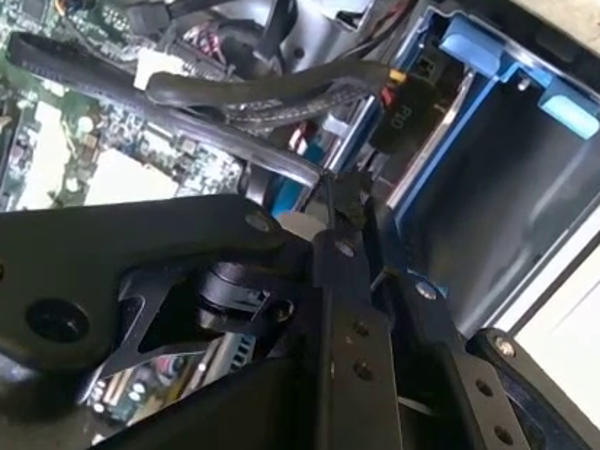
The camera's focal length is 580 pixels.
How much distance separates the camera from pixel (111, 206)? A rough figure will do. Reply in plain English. Roughly 9cm.
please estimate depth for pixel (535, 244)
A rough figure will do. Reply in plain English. Somewhere near 18cm.
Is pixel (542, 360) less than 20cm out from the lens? No
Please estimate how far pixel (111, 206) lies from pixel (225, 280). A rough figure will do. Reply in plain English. Somewhere around 2cm.
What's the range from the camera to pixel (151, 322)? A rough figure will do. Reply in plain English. The depth is 10cm.
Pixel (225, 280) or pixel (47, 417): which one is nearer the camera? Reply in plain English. It's pixel (47, 417).
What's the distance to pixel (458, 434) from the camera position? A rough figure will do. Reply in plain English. 8cm, roughly.
